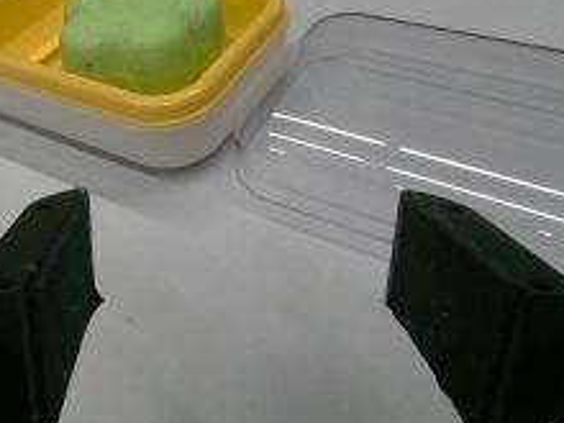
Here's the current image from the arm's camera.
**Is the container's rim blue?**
No, its rim is yellow.

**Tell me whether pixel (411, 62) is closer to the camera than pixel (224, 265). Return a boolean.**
False

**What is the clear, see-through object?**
It looks like a transparent plastic lid lying on the white surface.

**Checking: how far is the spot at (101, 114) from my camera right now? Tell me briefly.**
That's 18.7cm.

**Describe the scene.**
A white container with a yellow rim holds a rounded, lobed green item that looks like soap. A clear plastic lid lies beside it on a white surface. Two black gripper fingers reach in from the left and right edges.

